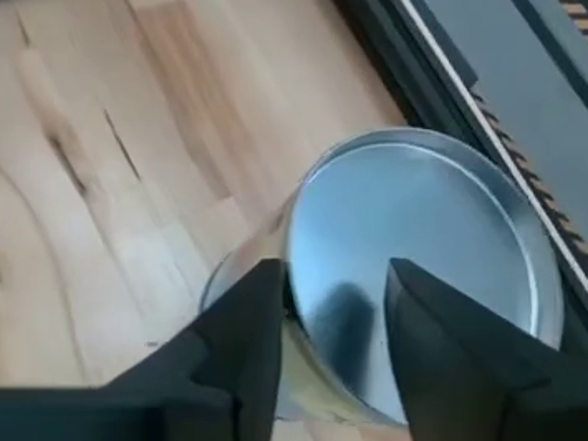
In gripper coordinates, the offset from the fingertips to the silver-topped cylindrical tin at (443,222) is 2.5 cm right, 0.7 cm up and 1.5 cm forward.
